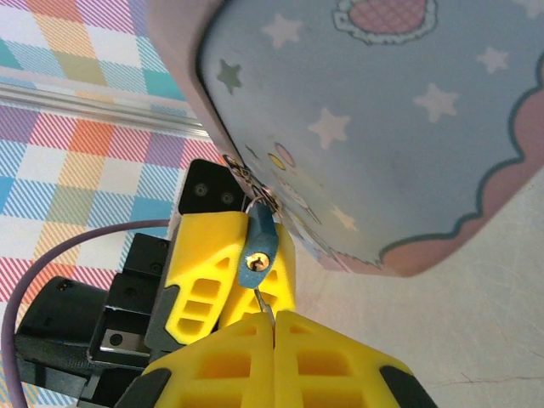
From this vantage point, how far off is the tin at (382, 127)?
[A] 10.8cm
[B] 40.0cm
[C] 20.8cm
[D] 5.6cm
[D]
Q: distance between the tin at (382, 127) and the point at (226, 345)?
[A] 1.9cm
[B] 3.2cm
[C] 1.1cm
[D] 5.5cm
[D]
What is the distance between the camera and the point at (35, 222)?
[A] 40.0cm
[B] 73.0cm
[B]
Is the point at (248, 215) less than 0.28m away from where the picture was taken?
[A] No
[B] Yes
[B]
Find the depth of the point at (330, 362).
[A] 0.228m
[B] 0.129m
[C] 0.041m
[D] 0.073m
[D]
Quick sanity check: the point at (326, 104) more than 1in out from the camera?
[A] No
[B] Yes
[B]
